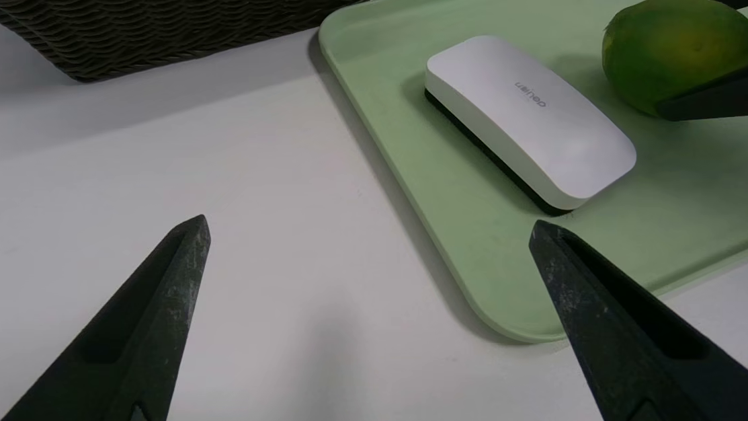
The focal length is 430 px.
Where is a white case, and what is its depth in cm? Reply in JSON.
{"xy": [526, 118], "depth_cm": 23.9}
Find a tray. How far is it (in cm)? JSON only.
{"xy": [416, 175], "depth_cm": 25.9}
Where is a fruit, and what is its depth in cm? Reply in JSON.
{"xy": [672, 51], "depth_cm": 23.9}
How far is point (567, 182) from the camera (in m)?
0.226
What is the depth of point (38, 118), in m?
0.282
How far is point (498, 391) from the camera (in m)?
0.203
